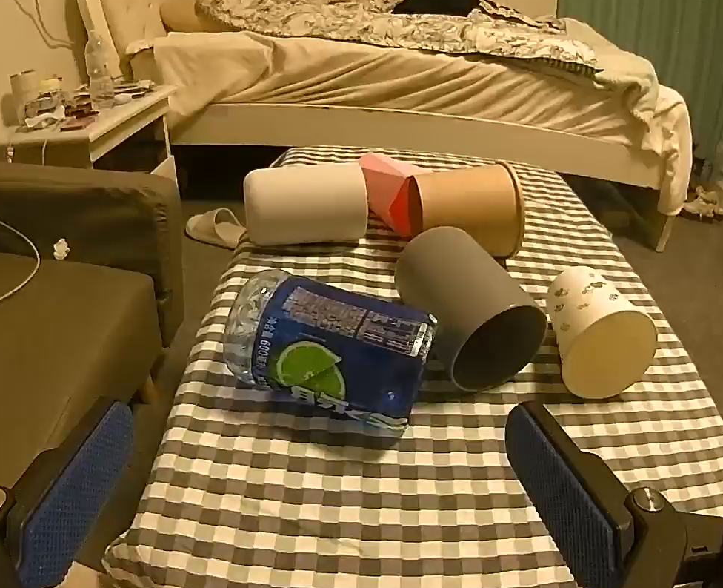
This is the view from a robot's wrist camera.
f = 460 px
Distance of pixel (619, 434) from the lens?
Approximately 254 mm.
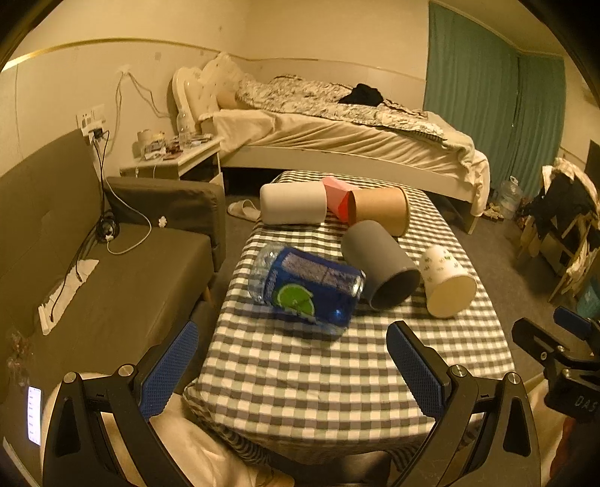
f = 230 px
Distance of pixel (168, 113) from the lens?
Approximately 1077 mm.
